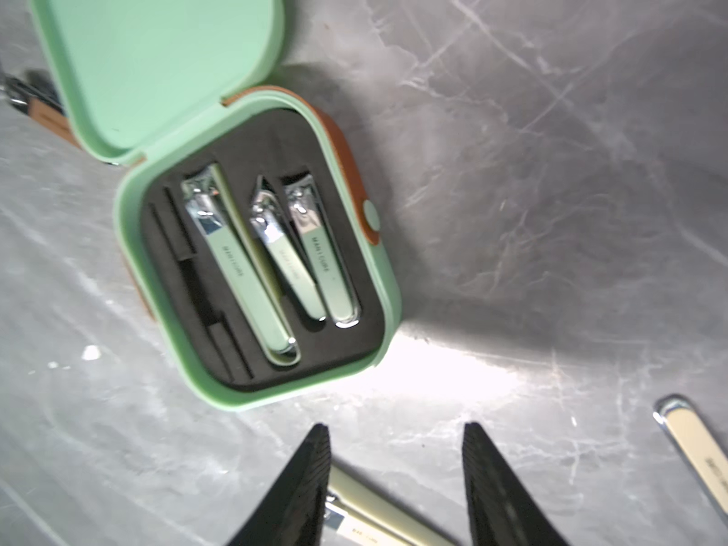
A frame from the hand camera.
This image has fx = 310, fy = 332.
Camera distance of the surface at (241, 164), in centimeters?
The depth is 12.7 centimeters.
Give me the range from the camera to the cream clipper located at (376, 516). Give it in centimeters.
14.7 centimeters.
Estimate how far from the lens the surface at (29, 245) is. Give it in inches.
I'd say 7.3 inches.
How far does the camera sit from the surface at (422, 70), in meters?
Looks like 0.110 meters.
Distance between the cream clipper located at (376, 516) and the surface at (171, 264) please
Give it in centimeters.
Around 14.4 centimeters, point to point.
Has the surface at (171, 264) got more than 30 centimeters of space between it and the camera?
no
